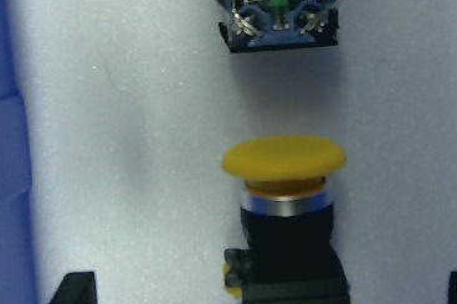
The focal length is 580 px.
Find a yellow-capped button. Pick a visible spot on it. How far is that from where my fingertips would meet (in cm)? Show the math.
Where the fingertips would meet: at (277, 283), depth ≈ 16.0 cm
Yellow-capped button: at (294, 158), depth ≈ 17.6 cm
Forward = object depth − fingertip depth = 17.6 − 16.0 = 1.6 cm
Right of the fingertips ≈ 0.7 cm
Down from the fingertips ≈ -3.2 cm
Straight-line distance = √(forward² + right² + down²) = √(1.6² + 0.7² + (-3.2)²) = 3.6 cm
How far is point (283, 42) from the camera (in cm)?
16.9
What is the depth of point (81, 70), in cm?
19.9
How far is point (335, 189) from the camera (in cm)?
20.2
